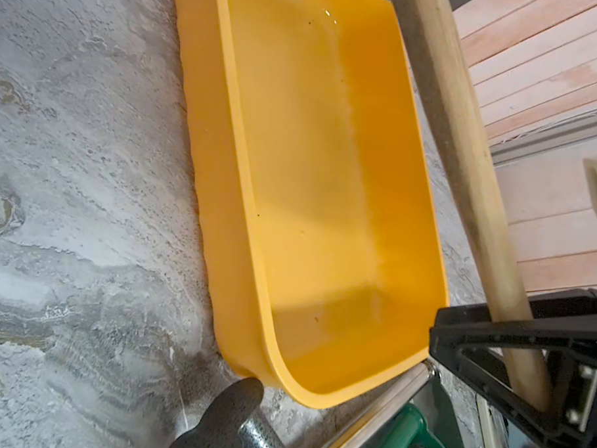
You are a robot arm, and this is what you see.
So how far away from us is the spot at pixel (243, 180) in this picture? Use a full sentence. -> The spot at pixel (243, 180) lies at roughly 9.8 in from the camera.
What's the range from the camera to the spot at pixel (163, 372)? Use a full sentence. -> In this image, the depth of the spot at pixel (163, 372) is roughly 10.5 in.
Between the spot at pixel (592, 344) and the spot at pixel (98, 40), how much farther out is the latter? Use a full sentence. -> Seen from the camera, the spot at pixel (98, 40) lies further off than the spot at pixel (592, 344) by about 3.3 in.
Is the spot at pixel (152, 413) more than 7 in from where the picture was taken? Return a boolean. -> true
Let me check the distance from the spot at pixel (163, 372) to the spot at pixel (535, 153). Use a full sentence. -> A straight line from the spot at pixel (163, 372) to the spot at pixel (535, 153) would be 32.3 in long.
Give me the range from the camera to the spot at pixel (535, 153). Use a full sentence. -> The image puts the spot at pixel (535, 153) at a depth of 33.6 in.
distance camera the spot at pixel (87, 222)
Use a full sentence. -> The range from the camera to the spot at pixel (87, 222) is 9.8 in.
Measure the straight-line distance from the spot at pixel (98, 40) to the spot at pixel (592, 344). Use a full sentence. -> Measured point to point, the spot at pixel (98, 40) and the spot at pixel (592, 344) are 12.1 in apart.
